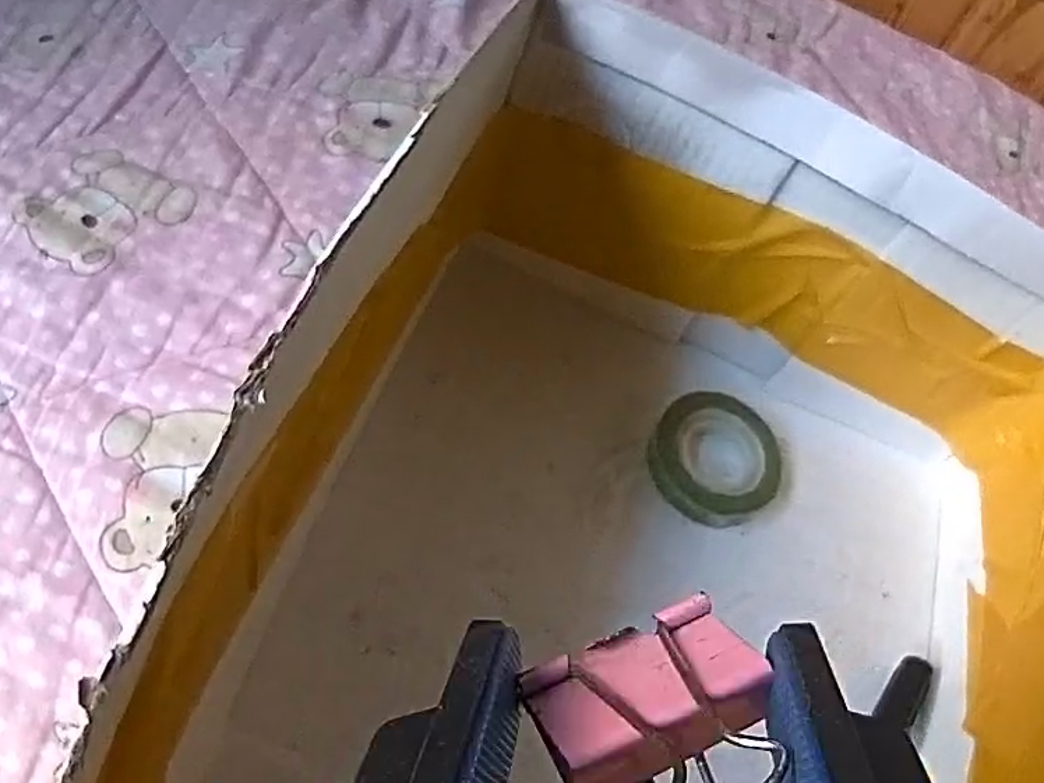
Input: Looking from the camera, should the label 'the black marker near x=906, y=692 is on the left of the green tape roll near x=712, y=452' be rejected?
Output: Yes
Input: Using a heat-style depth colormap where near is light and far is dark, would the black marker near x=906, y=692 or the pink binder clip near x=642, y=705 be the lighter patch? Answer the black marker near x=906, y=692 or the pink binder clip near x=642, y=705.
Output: The pink binder clip
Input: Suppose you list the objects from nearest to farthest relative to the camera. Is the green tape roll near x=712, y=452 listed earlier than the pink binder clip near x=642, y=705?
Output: No
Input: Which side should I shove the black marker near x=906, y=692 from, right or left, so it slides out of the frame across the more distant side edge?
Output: Right
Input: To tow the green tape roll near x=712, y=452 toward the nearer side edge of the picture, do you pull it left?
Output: No
